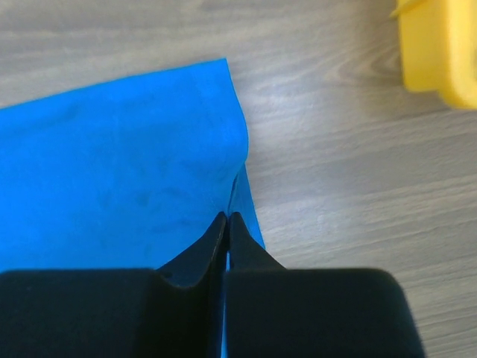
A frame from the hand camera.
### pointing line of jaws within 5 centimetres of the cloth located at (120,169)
no

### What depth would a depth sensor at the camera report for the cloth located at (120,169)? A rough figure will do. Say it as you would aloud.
twenty centimetres

